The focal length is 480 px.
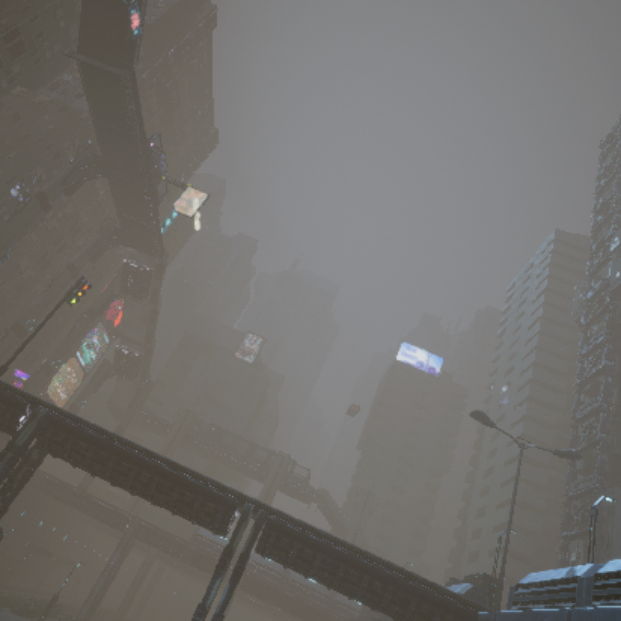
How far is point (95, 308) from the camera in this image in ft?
205

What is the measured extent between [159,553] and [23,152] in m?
58.5

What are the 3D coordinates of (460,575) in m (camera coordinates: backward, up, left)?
(-63.30, -35.52, -19.91)

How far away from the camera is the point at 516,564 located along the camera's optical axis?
2140 inches

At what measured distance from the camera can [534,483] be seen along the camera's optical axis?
198 feet

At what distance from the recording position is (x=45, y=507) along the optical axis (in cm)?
6077

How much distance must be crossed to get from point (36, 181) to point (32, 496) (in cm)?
3675

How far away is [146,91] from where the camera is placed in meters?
64.8

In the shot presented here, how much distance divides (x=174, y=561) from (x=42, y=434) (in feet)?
181

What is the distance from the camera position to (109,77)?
41.6 m

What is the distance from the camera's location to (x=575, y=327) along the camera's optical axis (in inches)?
2986

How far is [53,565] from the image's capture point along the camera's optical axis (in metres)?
68.2

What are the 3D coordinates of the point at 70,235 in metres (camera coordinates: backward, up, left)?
(-62.85, 9.57, 31.60)

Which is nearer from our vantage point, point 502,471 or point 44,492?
point 44,492

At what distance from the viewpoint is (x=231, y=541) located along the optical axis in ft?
82.8

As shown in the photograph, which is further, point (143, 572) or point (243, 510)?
point (143, 572)

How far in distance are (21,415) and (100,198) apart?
46679 millimetres

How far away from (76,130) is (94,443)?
41829 mm

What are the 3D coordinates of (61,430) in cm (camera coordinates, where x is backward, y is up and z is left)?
(-2695, -694, 1435)

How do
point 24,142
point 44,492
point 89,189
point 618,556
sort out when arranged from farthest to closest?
1. point 89,189
2. point 44,492
3. point 24,142
4. point 618,556

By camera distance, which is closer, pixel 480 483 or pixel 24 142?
pixel 24 142

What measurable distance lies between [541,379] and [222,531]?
57.3 metres

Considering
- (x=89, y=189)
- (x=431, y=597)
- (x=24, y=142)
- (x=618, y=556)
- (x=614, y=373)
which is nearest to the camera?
(x=431, y=597)
